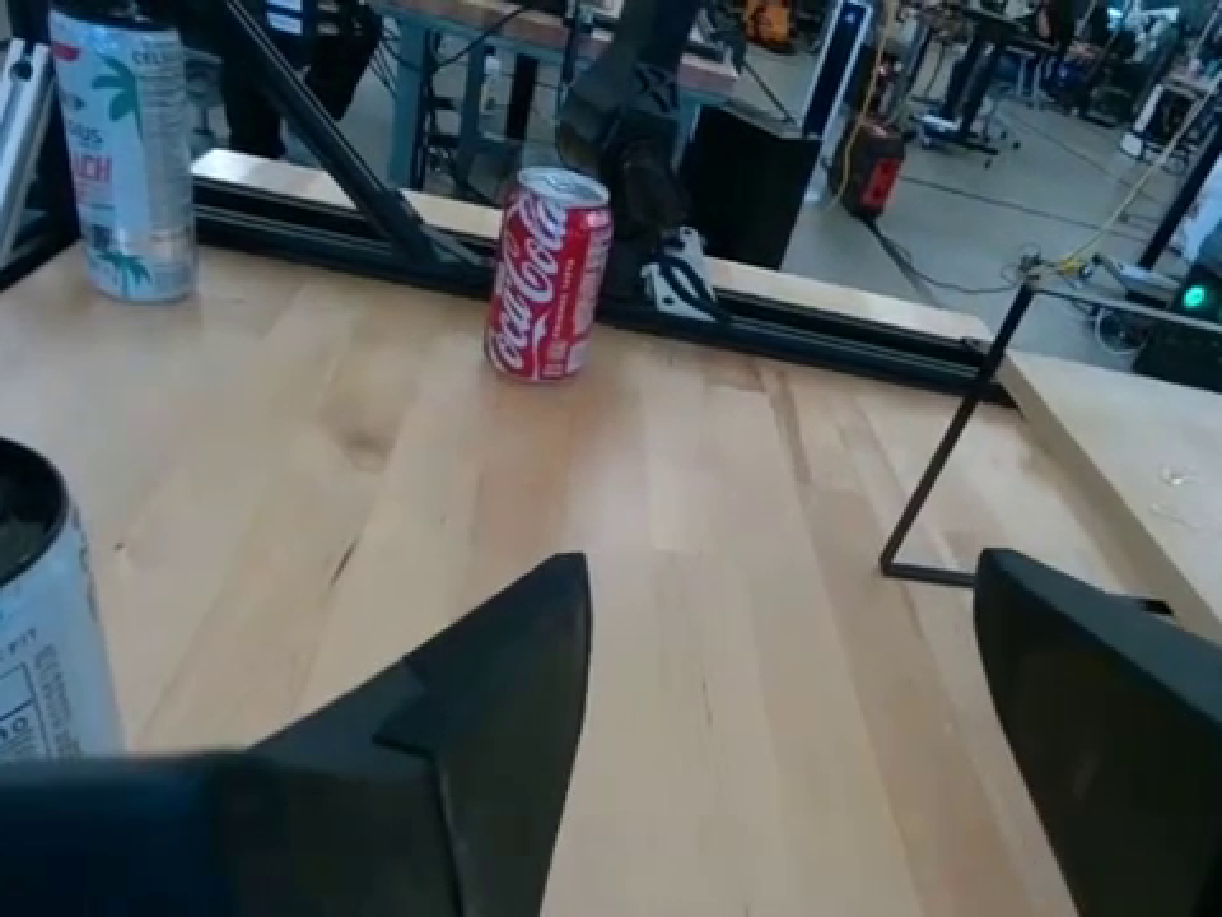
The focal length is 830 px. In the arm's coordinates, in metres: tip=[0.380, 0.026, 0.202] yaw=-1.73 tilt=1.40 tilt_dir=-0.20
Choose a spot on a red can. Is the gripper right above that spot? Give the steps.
Red can: pixel (558, 217)
Going straight down, the gripper lands: below the image
Offset right in the image ≈ -0.078 m
Offset up in the image ≈ 0.404 m
Image right, in the arm's axes = (cos(yaw), sin(yaw)) = (cos(-1.73), sin(-1.73)) = (-0.159, -0.987)
Image up, in the arm's axes = (-sin(yaw), cos(yaw)) = (0.987, -0.159)
Move = offset right × image right + offset up × image up = -0.078 × (-0.159, -0.987) + 0.404 × (0.987, -0.159) = (0.411, 0.013) m
Goal = tip + move = (0.380, 0.026) + (0.411, 0.013) = (0.791, 0.039) m
Length of the move = √(0.411² + 0.013²) = 0.411 m
Lined up (within 0.02 m)? 0.411 ≥ 0.02, so no
